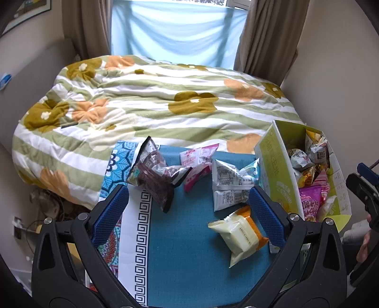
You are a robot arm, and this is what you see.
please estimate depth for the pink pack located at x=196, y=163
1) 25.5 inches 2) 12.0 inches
2
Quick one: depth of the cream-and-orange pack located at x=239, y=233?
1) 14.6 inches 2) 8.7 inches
2
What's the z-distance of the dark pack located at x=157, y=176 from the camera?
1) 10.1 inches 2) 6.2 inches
1
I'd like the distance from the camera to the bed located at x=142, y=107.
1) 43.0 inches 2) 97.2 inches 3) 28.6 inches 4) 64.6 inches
3
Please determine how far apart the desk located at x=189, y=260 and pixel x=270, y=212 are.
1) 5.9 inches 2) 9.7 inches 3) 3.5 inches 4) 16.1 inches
2
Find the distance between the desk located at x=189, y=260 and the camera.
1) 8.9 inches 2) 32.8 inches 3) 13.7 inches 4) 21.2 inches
1
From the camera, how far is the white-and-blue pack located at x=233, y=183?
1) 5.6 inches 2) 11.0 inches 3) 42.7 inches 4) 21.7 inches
2
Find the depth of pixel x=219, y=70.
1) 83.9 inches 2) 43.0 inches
2
